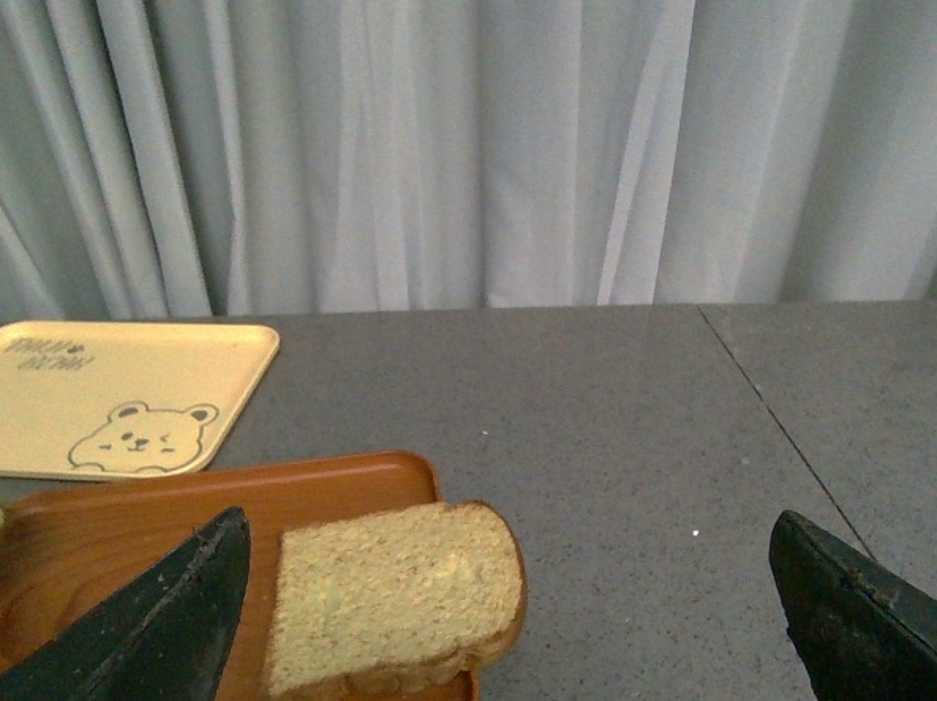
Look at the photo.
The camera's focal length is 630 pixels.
### Left or right of the claw is the wooden tray at column 76, row 543?
Left.

### Is the wooden tray at column 76, row 543 higher or lower than the gripper's aim point in the wrist camera, and by what distance? Give it in inches.
Down by 9.0 inches.

### What forward advance puts the fingertips level with the wooden tray at column 76, row 543? Give it in inches.
9.0 inches.

